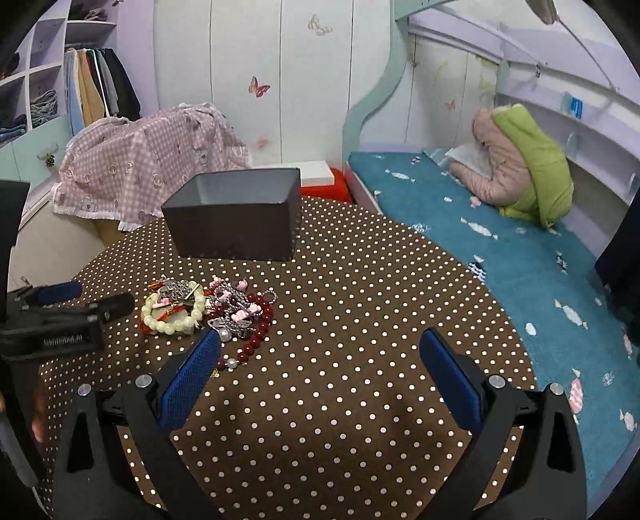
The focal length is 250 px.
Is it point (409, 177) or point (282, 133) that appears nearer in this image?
point (409, 177)

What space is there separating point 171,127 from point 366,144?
1.122 metres

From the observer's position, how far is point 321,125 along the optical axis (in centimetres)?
132.0

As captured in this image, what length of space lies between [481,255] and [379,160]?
0.866 meters

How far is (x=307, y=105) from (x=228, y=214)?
4.328 ft

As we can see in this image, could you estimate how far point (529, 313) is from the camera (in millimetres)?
504

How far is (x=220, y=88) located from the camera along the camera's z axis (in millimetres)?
1075

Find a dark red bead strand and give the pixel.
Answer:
(254,342)

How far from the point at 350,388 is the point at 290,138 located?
146.6 cm

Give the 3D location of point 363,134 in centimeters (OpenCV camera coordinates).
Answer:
(26.9, -77.5, 136.3)

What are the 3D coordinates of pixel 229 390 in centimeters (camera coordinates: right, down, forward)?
(-6.5, 9.3, 15.2)

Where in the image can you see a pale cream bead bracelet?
(172, 316)

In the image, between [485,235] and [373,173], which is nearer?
[485,235]

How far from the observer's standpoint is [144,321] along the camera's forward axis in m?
0.176

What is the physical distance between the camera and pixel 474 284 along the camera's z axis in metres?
0.224

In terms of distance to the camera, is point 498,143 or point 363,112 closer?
point 498,143

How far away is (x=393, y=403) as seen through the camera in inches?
5.68

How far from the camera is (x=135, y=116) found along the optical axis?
2.963 ft

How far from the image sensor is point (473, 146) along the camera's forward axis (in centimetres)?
105.7
